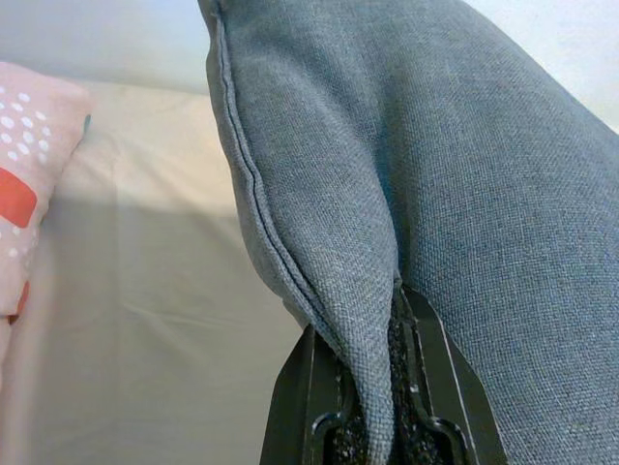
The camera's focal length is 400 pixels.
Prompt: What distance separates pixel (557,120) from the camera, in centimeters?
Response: 12.5 centimeters.

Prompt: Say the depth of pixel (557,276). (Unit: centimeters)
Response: 9.8 centimeters.

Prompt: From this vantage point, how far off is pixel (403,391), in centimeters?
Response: 6.8 centimeters.

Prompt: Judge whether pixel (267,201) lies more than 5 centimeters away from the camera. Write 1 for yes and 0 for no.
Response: 1

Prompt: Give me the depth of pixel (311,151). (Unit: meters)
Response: 0.107 meters.

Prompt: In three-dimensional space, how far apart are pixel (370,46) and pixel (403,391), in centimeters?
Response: 12.2 centimeters.

